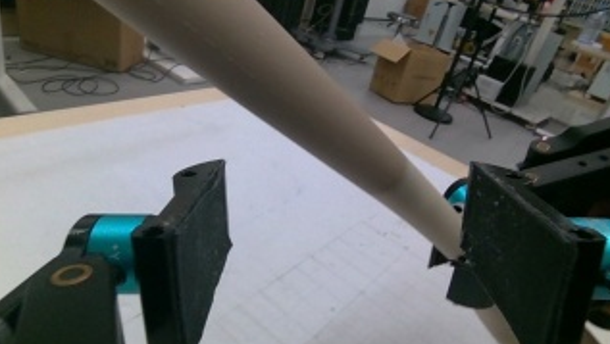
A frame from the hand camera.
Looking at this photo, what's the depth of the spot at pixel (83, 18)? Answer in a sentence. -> The distance between the lens and the spot at pixel (83, 18) is 199.4 cm.
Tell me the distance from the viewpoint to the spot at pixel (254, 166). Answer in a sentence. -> Measured from the camera, the spot at pixel (254, 166) is 42.5 cm away.
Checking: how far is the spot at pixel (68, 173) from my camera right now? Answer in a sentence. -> The estimated depth of the spot at pixel (68, 173) from the camera is 34.1 cm.
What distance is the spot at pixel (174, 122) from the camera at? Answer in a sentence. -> The camera sees the spot at pixel (174, 122) at a depth of 46.2 cm.
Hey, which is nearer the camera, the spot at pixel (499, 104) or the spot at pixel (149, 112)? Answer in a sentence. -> Weighing the spot at pixel (499, 104) against the spot at pixel (149, 112) for camera distance, the nearer is the spot at pixel (149, 112).
